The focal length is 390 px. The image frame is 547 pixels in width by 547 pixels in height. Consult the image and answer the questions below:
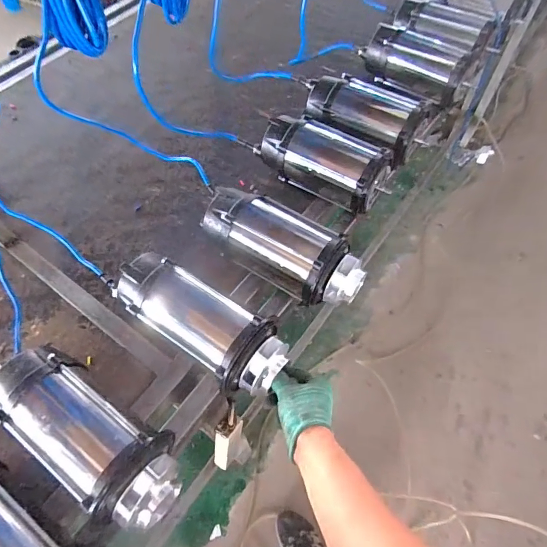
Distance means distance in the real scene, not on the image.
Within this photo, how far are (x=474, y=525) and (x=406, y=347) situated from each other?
62.9 centimetres

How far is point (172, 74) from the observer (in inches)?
46.83

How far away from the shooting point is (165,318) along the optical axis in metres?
0.609

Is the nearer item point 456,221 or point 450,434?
point 450,434

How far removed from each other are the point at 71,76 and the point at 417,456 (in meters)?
1.582

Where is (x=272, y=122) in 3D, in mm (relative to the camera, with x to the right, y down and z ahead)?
(-3, -319, 829)

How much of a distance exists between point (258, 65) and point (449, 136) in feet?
4.431

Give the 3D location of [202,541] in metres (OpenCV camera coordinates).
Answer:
(-0.223, 0.838, 1.228)

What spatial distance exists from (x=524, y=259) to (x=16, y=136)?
1965 millimetres

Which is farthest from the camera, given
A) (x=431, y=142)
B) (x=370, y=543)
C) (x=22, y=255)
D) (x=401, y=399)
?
(x=431, y=142)

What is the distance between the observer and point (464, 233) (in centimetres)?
180.8

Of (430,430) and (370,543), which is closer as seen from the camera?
(370,543)

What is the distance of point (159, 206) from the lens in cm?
88.3

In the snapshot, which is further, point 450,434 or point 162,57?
point 450,434

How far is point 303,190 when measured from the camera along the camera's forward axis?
87.6 cm

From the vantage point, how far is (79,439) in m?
0.526

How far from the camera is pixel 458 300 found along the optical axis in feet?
5.720

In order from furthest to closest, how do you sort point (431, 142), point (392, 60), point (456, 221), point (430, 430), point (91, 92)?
1. point (431, 142)
2. point (456, 221)
3. point (430, 430)
4. point (91, 92)
5. point (392, 60)

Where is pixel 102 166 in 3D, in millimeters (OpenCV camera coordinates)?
(-417, -261, 958)

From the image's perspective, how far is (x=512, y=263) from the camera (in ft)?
5.923

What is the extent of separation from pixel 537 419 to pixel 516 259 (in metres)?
0.730

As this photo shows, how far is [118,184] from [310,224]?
0.492 meters

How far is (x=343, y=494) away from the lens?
1.366 feet
